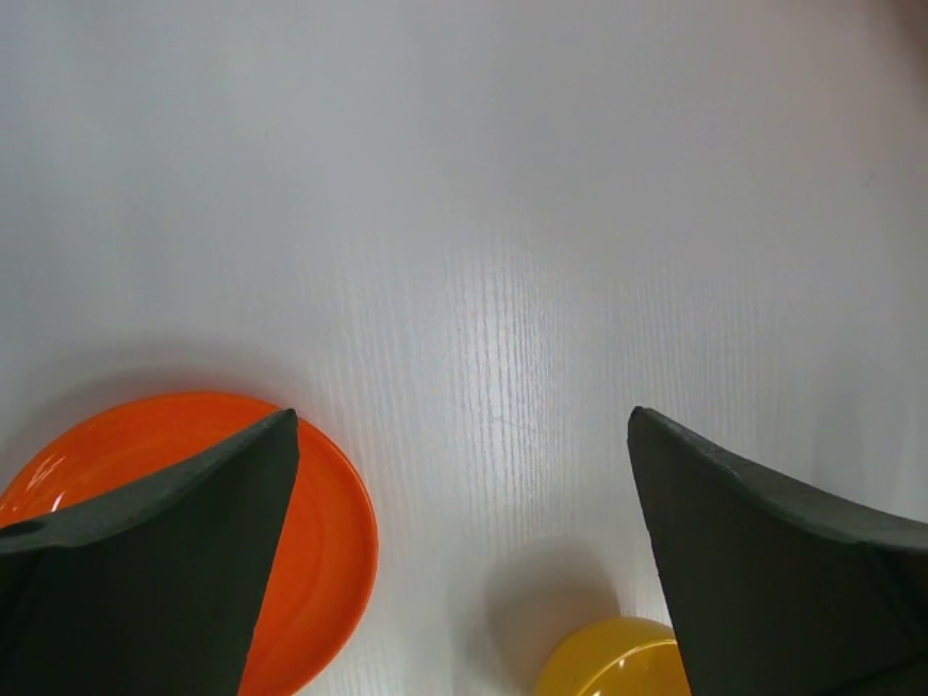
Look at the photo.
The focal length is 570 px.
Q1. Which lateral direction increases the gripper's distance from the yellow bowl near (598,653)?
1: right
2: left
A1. 2

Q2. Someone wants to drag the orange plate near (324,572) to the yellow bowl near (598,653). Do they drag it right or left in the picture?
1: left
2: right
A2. 2

